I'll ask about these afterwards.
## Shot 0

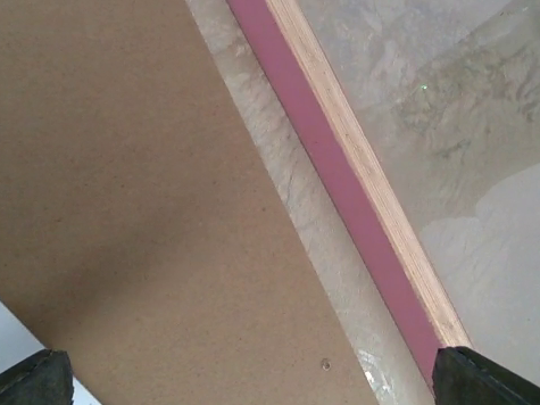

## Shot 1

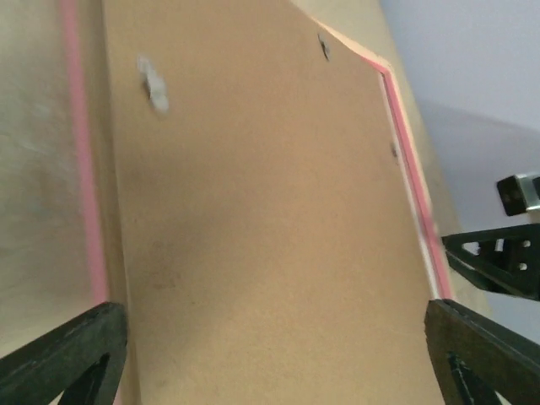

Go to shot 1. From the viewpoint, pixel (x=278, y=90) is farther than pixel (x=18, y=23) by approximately 102 millimeters.
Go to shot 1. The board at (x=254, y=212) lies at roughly 203 millimeters from the camera.
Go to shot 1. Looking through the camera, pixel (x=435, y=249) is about 360 millimeters away.
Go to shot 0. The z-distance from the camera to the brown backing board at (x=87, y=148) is 141 millimeters.
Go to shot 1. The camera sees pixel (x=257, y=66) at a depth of 236 millimeters.
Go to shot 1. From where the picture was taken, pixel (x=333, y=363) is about 219 millimeters away.
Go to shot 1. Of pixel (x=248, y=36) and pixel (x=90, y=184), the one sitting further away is pixel (x=248, y=36).
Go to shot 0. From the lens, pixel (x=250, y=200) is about 167 millimeters away.
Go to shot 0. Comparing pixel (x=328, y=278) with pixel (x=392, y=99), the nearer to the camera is pixel (x=328, y=278).
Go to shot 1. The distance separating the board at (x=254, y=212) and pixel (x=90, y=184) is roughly 91 millimeters.
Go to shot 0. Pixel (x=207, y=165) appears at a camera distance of 161 millimeters.
